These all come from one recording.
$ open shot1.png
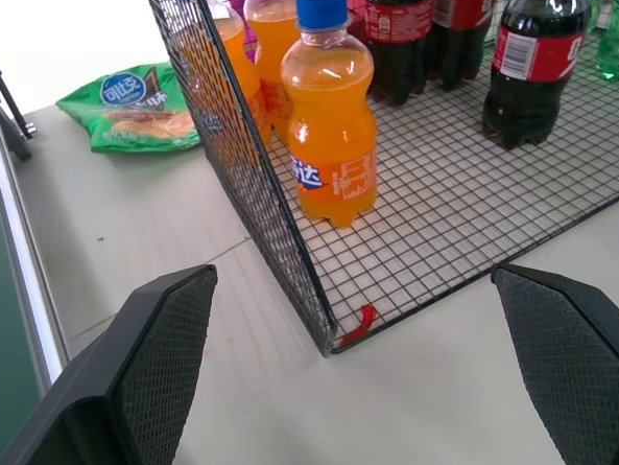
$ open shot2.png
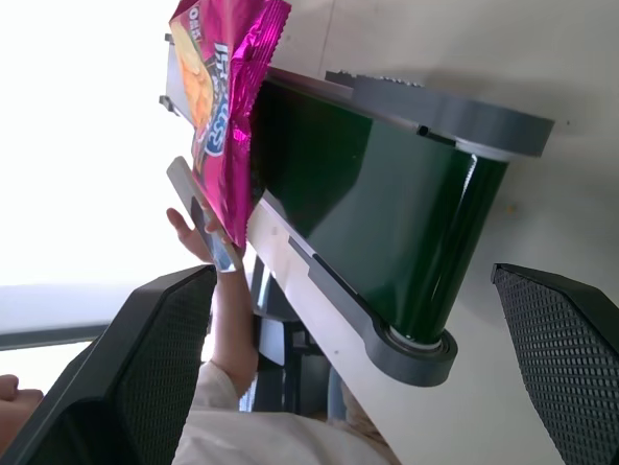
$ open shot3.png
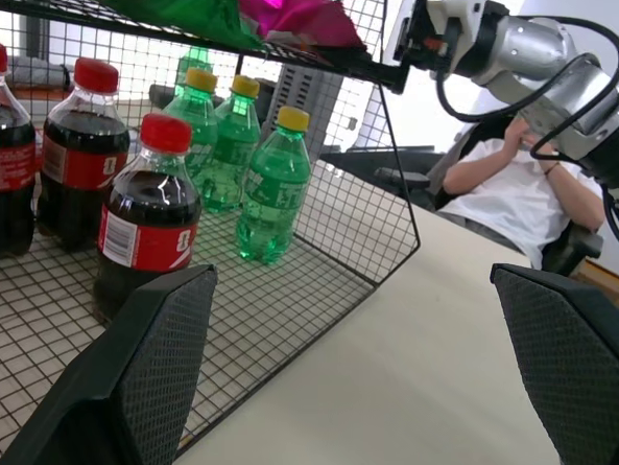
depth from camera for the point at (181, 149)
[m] 0.269m.
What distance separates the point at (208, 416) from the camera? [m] 0.258m.
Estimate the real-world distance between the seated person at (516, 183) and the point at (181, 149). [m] 1.044m.
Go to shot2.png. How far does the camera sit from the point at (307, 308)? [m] 0.382m.
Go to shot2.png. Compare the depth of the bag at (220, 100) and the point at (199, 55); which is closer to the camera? The bag at (220, 100).
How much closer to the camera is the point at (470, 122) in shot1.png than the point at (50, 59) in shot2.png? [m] 0.459m.
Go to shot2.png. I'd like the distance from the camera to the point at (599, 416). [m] 0.064m.
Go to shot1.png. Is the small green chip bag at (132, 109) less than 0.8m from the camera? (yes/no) Yes.
